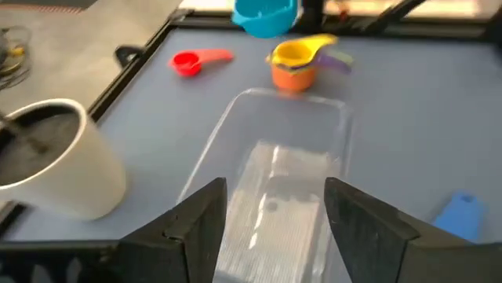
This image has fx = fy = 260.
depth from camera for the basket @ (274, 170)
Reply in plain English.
Relative to the camera, the basket @ (274, 170) sits at a depth of 37.8cm.

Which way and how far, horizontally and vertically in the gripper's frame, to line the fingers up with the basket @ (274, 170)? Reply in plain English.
The sideways and vertical offset from the gripper's axis to the basket @ (274, 170) is 2.0cm right and 11.0cm down.

